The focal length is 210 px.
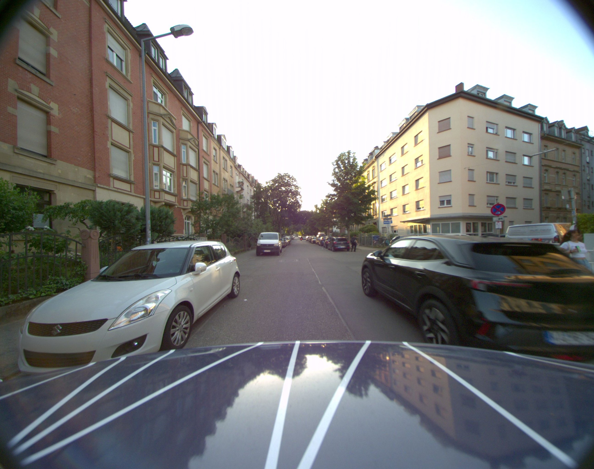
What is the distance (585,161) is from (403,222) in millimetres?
32392

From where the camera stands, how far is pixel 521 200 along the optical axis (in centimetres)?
2637

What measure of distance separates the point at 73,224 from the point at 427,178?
30956 millimetres

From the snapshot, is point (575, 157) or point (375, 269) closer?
point (375, 269)

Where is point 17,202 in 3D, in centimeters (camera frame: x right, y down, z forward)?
(-512, -62, 381)

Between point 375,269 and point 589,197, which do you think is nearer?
point 375,269

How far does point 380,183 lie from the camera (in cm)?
3828

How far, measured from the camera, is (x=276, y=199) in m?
39.9

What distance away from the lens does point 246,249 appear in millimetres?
21687

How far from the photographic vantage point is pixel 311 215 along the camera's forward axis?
40.8m

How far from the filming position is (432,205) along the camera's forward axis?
79.4ft

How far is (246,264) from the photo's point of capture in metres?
12.6

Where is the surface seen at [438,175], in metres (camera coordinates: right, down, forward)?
(16.01, -6.95, 23.70)

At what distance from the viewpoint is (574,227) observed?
6.43 m

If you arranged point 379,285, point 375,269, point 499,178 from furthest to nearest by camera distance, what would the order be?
point 499,178
point 375,269
point 379,285

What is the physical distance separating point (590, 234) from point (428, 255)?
23.5 ft

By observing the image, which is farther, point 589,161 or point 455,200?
point 589,161

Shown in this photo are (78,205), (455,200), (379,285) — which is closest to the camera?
(379,285)

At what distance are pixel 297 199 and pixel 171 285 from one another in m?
38.1

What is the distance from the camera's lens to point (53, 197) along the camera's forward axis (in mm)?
9740

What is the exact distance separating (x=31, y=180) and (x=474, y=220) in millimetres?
33907

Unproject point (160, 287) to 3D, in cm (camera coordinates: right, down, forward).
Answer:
(-200, 74, 303)

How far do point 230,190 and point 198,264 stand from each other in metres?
30.9
